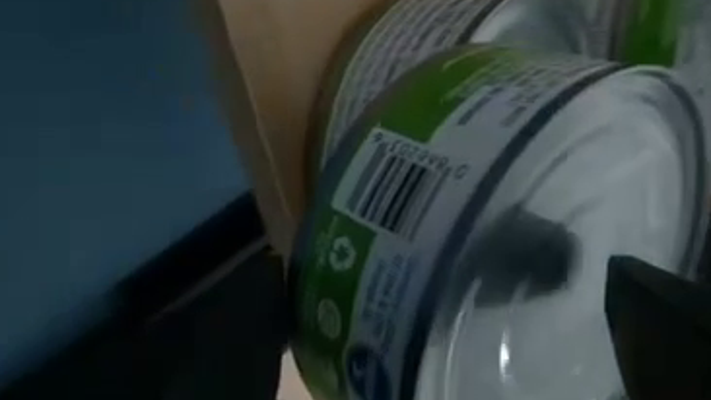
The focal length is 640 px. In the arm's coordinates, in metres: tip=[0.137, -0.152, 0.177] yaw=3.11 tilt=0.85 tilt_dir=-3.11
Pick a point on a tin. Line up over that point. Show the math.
Tin: pixel (519, 253)
Going straight down, the gripper lands at: (446, 276)
Offset right in the picture ≈ 0.001 m
Offset up in the picture ≈ 0.008 m
Picture right, in the arm's axes = (cos(yaw), sin(yaw)) = (cos(3.11), sin(3.11)) = (-1.000, 0.032)
Picture up, in the arm's axes = (-sin(yaw), cos(yaw)) = (-0.032, -1.000)
Move = offset right · picture right + offset up · picture up = 0.001 · (-1.000, 0.032) + 0.008 · (-0.032, -1.000) = (-0.001, -0.008) m
Target = tip + move = (0.137, -0.152) + (-0.001, -0.008) = (0.136, -0.160) m
Distance to move = √((-0.001)² + (-0.008)²) = 0.008 m
Lined up before the move (within 0.02 m)? 0.008 < 0.02, so yes
